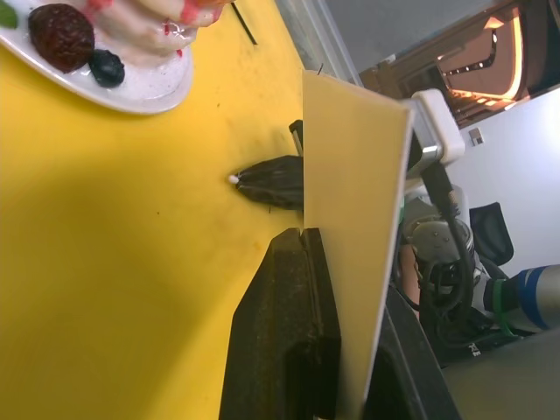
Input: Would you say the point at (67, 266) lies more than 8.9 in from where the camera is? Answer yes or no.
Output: No.
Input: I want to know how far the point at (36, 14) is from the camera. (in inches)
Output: About 4.3 in.
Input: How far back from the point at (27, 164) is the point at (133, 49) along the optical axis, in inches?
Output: About 1.4 in.
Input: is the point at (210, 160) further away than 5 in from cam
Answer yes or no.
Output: Yes.
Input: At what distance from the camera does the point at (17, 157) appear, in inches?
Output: About 4.1 in.
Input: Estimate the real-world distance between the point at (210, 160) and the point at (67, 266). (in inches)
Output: About 4.0 in.
